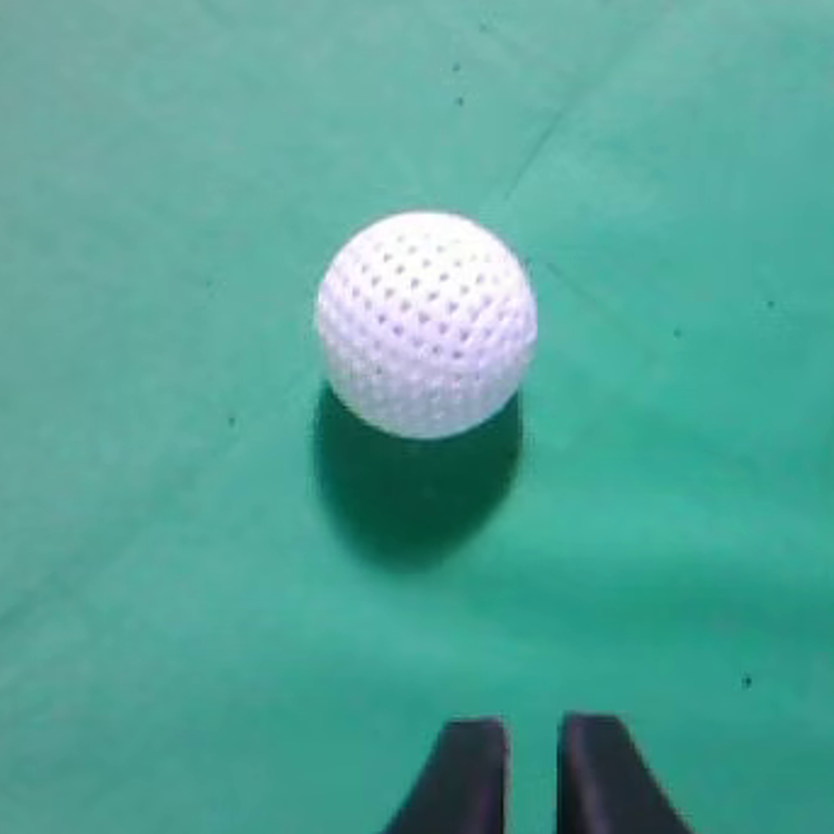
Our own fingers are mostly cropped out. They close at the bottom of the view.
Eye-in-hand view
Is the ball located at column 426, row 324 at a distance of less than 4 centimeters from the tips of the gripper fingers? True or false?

False

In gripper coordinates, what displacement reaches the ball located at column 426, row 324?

Left 1.7 centimeters; up 2.9 centimeters; forward 8.7 centimeters

